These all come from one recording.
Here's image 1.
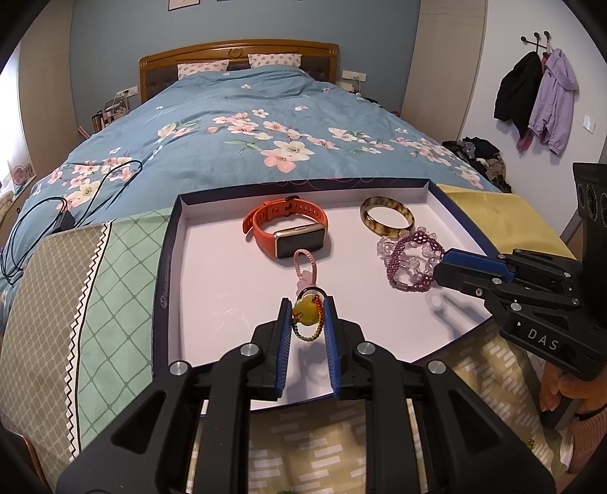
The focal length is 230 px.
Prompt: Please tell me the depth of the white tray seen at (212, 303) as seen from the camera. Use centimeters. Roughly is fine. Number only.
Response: 15

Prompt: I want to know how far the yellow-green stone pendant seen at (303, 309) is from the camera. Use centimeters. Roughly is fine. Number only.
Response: 12

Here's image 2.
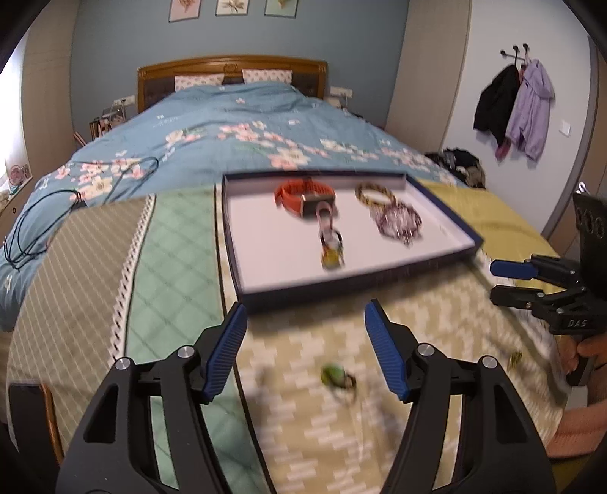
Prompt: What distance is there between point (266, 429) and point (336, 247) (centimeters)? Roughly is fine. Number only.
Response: 17

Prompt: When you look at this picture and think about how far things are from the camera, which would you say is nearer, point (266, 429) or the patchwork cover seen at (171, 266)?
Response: point (266, 429)

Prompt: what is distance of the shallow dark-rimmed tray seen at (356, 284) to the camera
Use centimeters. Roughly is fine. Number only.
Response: 18

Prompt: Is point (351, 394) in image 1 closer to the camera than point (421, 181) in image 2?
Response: Yep.

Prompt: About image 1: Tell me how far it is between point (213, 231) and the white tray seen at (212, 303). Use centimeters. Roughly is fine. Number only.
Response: 8

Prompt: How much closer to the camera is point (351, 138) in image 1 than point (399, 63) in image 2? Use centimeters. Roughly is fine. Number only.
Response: 117

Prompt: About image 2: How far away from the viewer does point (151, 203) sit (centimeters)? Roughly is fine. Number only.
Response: 25

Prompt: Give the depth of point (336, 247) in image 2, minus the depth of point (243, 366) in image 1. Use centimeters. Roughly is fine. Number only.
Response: 16

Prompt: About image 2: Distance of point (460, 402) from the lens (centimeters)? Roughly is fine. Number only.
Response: 12

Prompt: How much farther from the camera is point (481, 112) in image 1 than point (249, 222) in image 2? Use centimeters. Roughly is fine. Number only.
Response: 96

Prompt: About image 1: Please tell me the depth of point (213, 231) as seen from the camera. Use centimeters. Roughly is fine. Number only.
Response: 20

